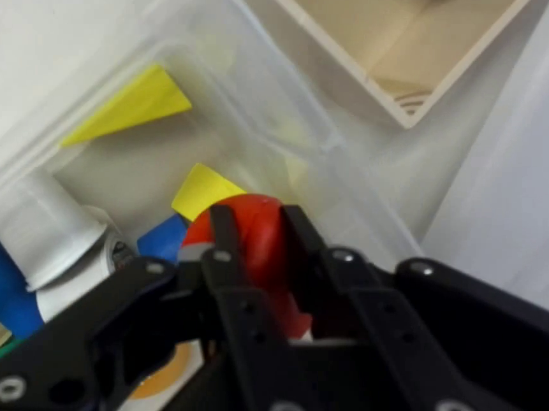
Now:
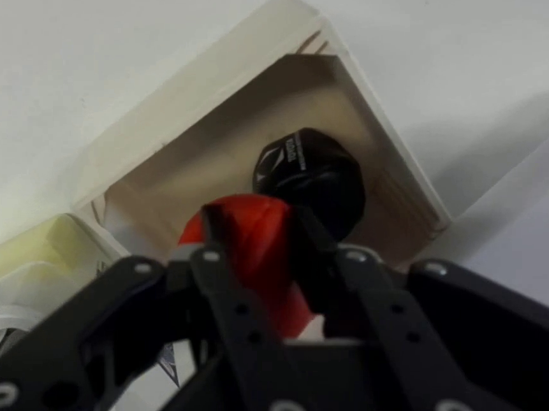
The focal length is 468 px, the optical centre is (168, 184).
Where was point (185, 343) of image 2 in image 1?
on the gripper
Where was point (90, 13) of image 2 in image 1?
out of view
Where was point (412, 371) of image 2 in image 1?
on the gripper
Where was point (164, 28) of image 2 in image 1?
out of view
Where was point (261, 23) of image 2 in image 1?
out of view
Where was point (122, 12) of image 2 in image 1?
out of view
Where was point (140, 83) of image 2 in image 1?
out of view
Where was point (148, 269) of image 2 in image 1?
on the gripper
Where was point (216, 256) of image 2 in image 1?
on the gripper
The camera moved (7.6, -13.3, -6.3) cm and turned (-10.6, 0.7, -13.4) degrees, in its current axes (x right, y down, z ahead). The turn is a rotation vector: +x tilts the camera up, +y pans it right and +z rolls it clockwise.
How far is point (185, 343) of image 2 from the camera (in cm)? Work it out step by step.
Same point in image 1: it moves with the camera, so can't triangulate
Depth: about 12.4 cm
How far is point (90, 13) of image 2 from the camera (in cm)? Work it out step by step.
Same point in image 1: out of view, so can't triangulate
Depth: about 22.5 cm
